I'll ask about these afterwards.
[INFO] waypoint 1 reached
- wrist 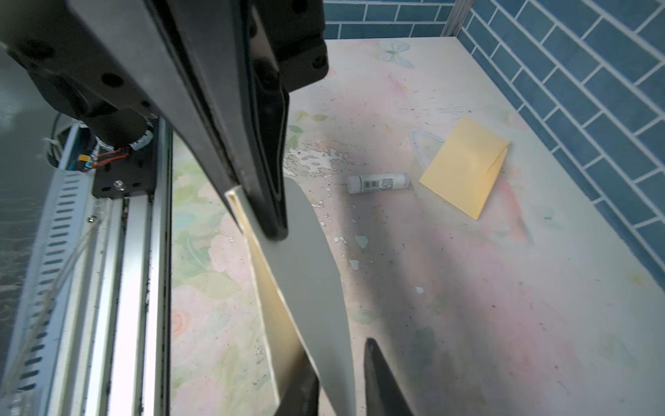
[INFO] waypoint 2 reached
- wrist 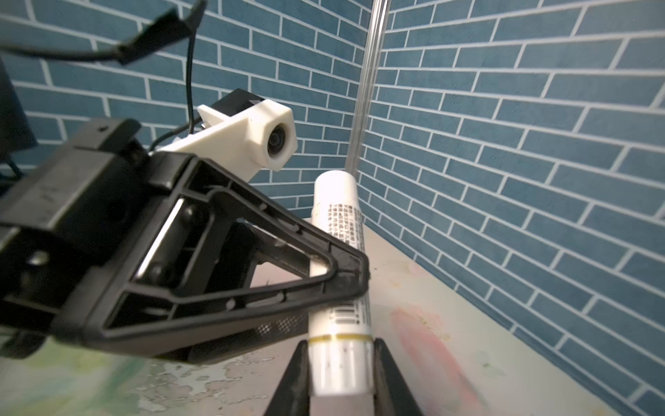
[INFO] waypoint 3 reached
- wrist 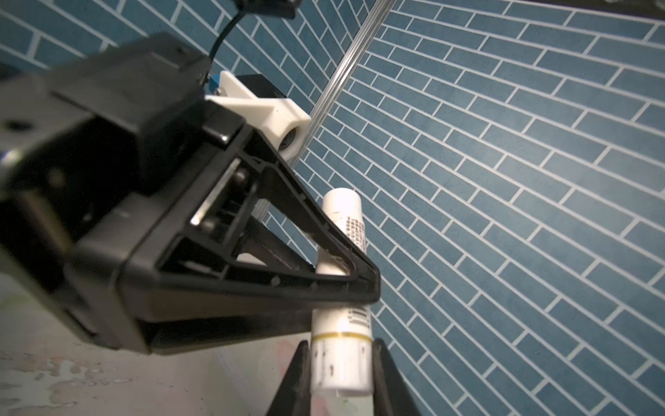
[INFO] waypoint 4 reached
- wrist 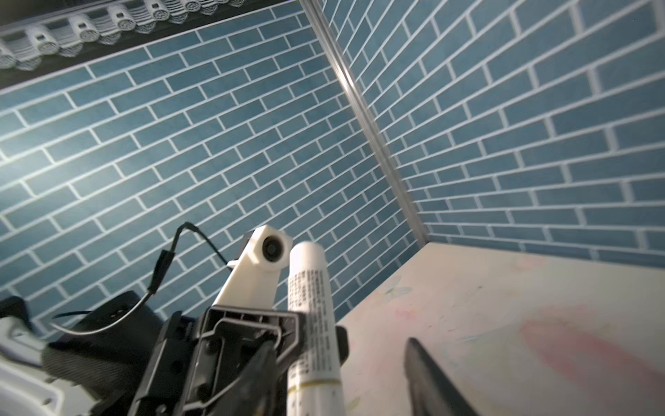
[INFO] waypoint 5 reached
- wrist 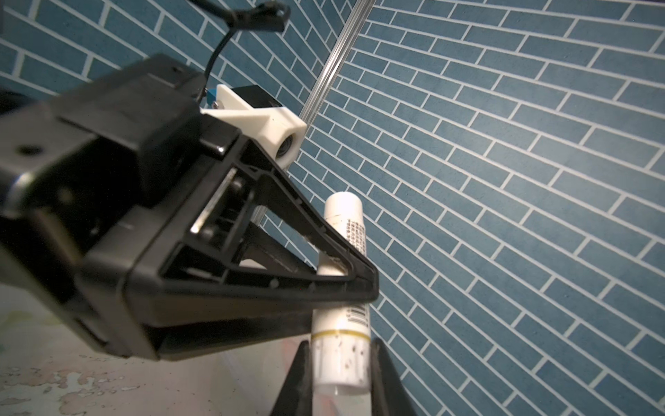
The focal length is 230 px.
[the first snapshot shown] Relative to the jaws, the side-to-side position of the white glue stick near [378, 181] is three inches right.
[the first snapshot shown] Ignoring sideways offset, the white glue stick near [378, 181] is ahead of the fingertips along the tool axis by eleven inches.
